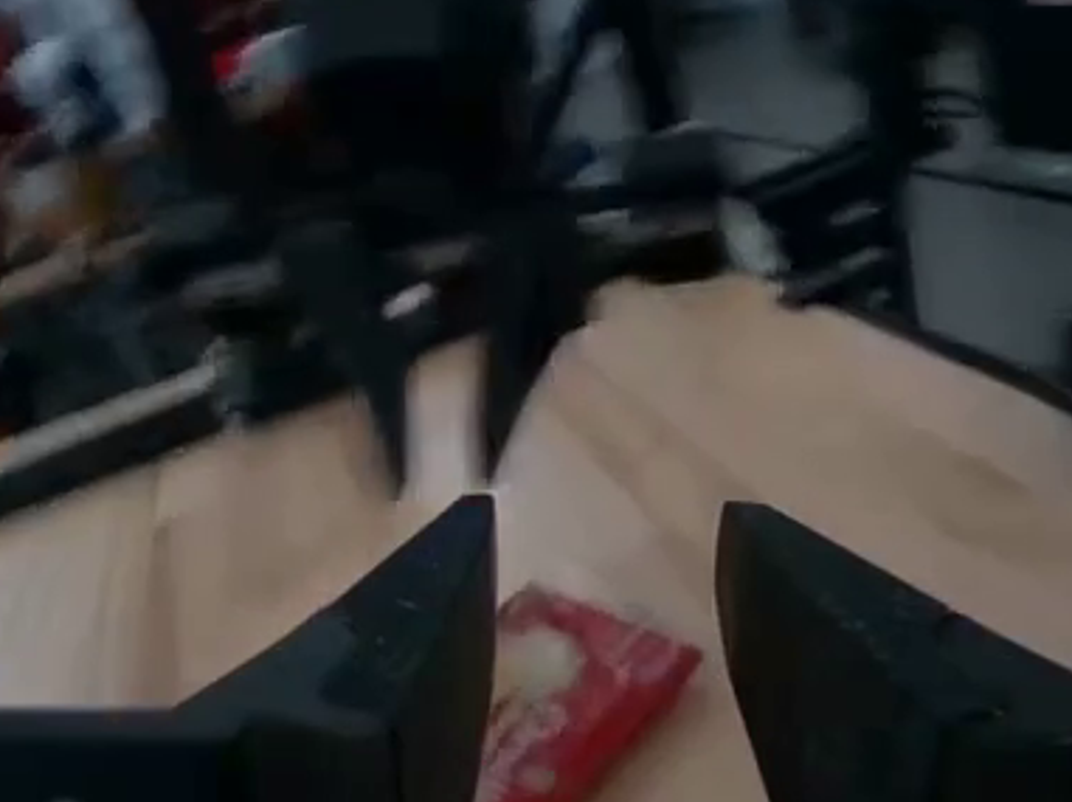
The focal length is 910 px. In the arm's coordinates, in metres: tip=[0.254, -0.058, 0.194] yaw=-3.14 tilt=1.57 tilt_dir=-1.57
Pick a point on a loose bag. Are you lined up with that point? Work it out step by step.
Loose bag: pixel (575, 688)
Where the gripper would land, going straight down: below the picture
Offset right in the picture ≈ -0.046 m
Offset up in the picture ≈ 0.203 m
Picture right, in the arm's axes = (cos(yaw), sin(yaw)) = (cos(-3.14), sin(-3.14)) = (-1.000, -0.002)
Picture up, in the arm's axes = (-sin(yaw), cos(yaw)) = (0.002, -1.000)
Move = offset right × picture right + offset up × picture up = -0.046 × (-1.000, -0.002) + 0.203 × (0.002, -1.000) = (0.046, -0.203) m
Goal = tip + move = (0.254, -0.058) + (0.046, -0.203) = (0.300, -0.261) m
Length of the move = √(0.046² + (-0.203)²) = 0.208 m
Lined up (within 0.02 m)? 0.208 ≥ 0.02, so no
